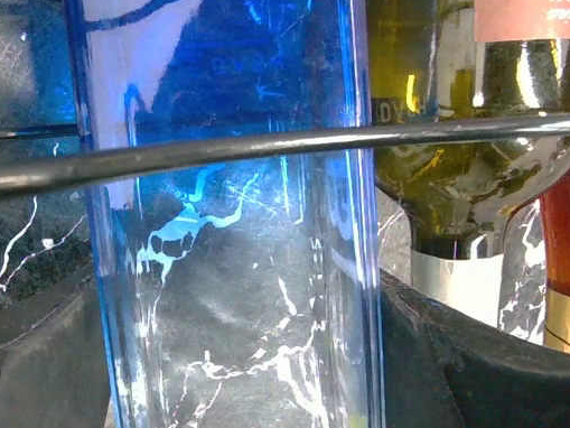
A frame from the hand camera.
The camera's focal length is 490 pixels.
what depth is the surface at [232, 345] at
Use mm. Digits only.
108
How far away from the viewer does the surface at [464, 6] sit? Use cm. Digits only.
12
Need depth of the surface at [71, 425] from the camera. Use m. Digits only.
0.10
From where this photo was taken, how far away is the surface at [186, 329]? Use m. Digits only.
0.11
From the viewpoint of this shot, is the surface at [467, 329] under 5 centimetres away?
Nope.
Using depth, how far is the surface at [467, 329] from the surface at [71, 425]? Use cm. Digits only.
8
